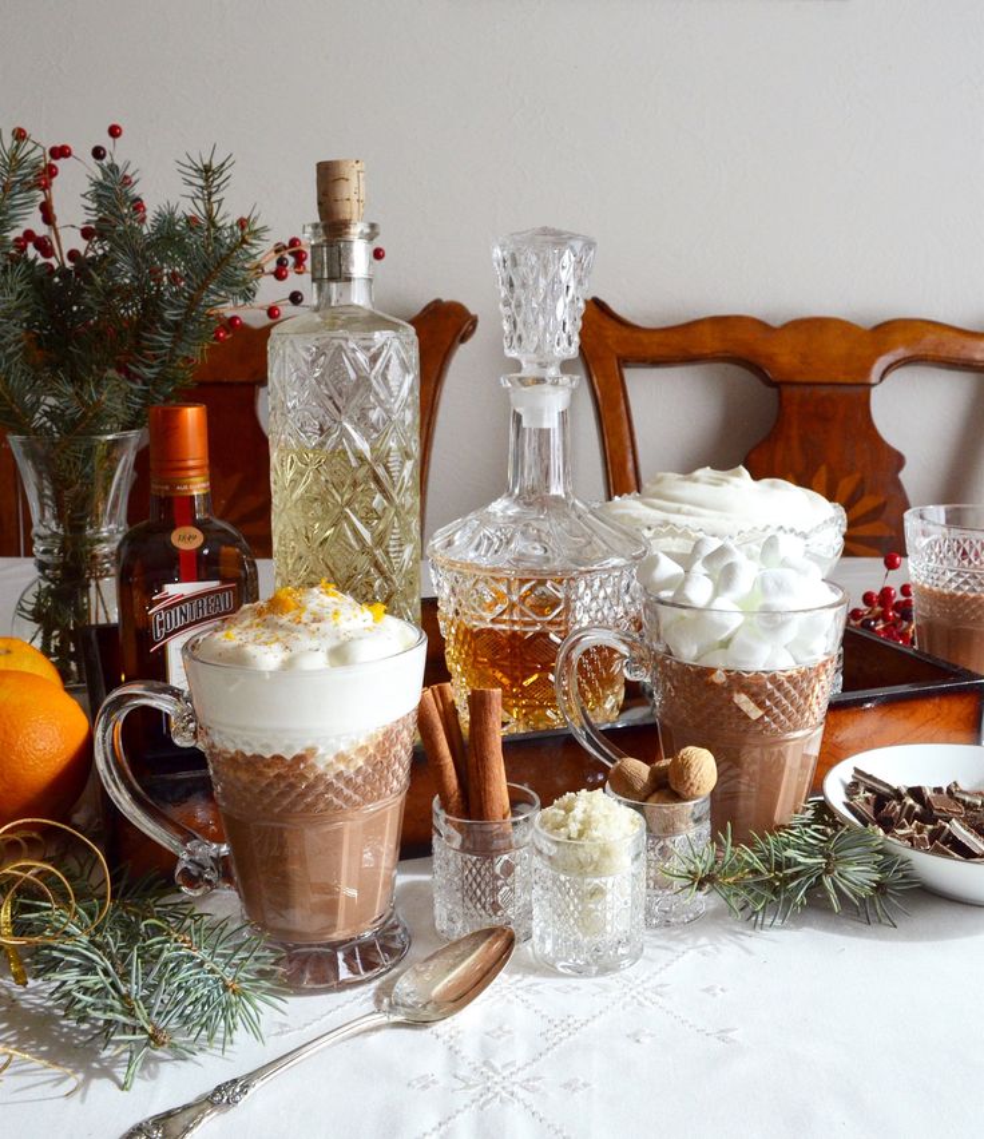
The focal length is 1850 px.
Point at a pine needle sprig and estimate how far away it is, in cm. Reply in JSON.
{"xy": [153, 973], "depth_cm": 70.5}
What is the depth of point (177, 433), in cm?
85.0
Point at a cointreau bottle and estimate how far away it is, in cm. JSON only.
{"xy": [175, 608], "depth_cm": 86.3}
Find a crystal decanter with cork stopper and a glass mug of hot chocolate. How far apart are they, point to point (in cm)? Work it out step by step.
Crystal decanter with cork stopper: pixel (536, 518), depth ≈ 93.3 cm
Glass mug of hot chocolate: pixel (292, 772), depth ≈ 73.0 cm
Difference across the image ≈ 14.7 cm
Depth difference = 93.3 − 73.0 = 20.3 cm
Total distance = √(difference across the image² + depth difference²) = √(14.7² + 20.3²) = 25.1 cm
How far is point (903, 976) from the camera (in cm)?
74.0
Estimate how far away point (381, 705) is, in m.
0.73
